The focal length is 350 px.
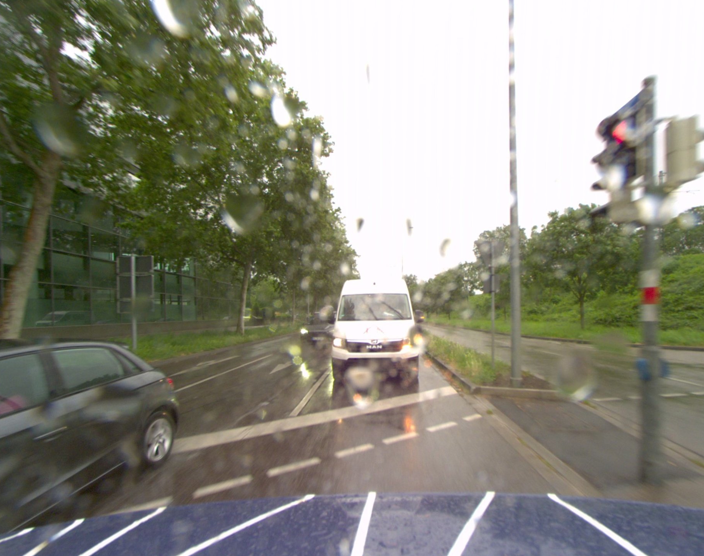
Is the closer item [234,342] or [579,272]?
[234,342]

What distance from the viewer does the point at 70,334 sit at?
72.1ft

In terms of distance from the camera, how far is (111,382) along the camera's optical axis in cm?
336

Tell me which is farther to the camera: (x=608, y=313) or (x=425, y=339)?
(x=608, y=313)

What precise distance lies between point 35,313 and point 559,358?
7677cm

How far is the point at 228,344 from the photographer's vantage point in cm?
1853

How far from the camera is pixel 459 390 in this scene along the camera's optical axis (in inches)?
268

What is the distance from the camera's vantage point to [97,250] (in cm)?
2975

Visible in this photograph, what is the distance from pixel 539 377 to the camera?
8446mm

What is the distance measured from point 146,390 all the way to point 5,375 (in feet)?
4.34

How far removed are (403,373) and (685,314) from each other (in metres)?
23.6

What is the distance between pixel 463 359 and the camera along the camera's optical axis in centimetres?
983

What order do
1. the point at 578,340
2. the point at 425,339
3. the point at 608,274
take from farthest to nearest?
the point at 608,274
the point at 578,340
the point at 425,339

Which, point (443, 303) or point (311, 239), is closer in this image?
point (311, 239)

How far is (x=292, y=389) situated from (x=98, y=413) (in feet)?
16.8

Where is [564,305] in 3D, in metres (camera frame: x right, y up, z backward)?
(22.24, -2.87, -35.01)

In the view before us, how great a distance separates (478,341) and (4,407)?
20.7 metres

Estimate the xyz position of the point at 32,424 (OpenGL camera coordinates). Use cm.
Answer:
(-228, -106, -256)

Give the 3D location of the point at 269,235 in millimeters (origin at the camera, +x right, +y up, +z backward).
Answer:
(-4599, 2295, -20624)

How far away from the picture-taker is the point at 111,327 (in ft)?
82.2

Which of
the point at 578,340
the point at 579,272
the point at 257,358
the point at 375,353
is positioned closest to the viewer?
the point at 375,353

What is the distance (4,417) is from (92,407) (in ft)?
1.73

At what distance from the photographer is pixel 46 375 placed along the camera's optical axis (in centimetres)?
282
